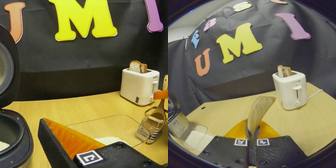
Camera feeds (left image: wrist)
sensor-to-pixel (20, 162) distance (mm): 180
depth reading for the worktop @ (78, 110) (mm): 664
pixel (25, 86) distance from viewpoint (mm): 743
range to pixel (82, 73) (mm): 787
pixel (129, 47) distance to camera (mm): 778
closer one (pixel (97, 149), pixel (88, 22)): pixel (97, 149)
